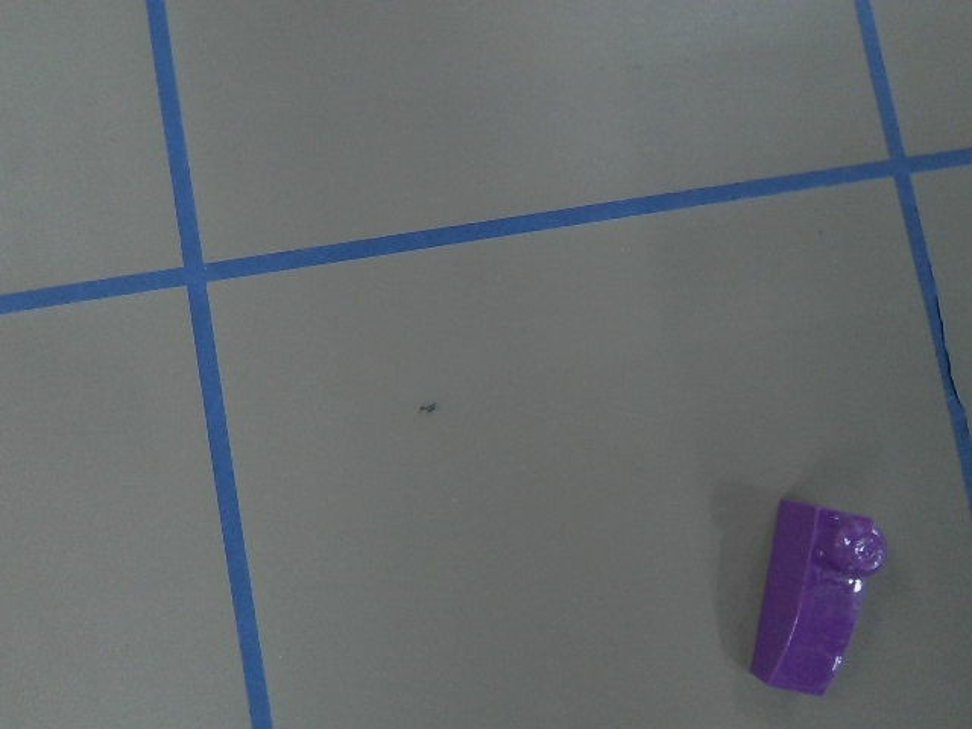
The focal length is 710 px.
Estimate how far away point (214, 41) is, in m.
0.382
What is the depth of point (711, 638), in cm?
37.5
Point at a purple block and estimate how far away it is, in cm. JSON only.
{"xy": [819, 597], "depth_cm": 34.5}
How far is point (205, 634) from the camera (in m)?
0.355
